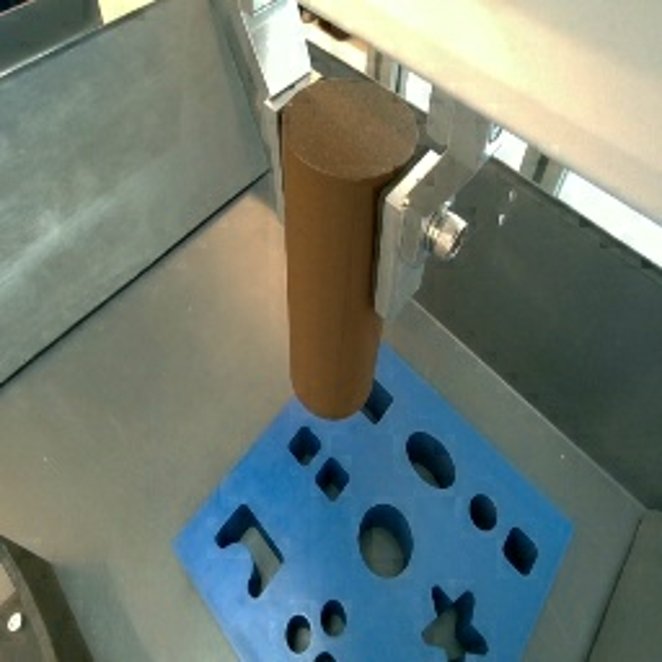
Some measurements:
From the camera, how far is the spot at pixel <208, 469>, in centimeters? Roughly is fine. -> 40 cm
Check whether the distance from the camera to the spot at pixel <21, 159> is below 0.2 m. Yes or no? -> no
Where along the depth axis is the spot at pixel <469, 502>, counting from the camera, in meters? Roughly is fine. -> 0.33 m
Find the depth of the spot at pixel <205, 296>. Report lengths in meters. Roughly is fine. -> 0.50 m
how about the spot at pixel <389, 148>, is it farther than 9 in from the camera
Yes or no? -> no
